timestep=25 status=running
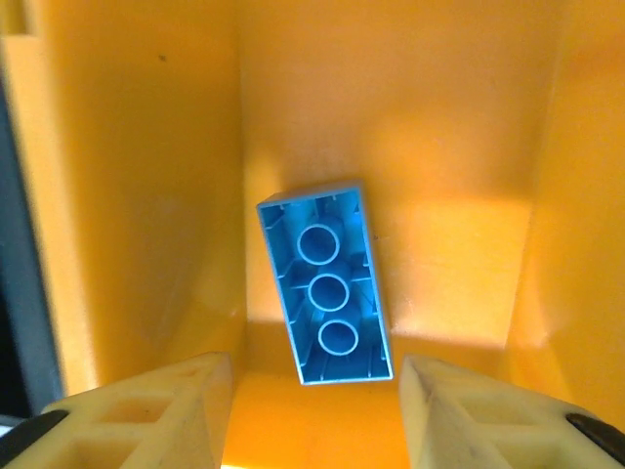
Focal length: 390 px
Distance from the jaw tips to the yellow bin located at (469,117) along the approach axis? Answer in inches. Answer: 2.0 inches
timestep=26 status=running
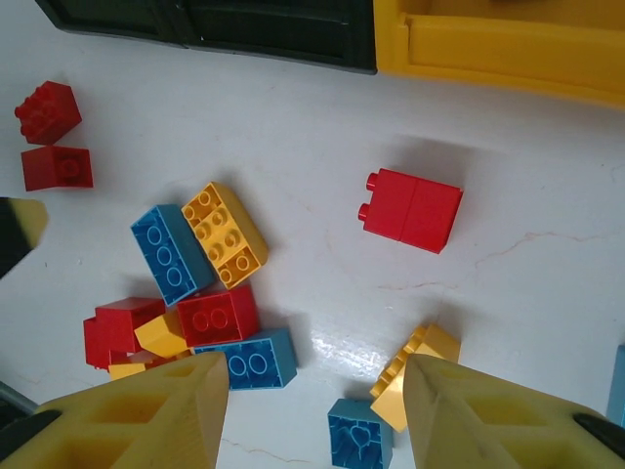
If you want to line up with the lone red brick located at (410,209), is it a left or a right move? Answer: right
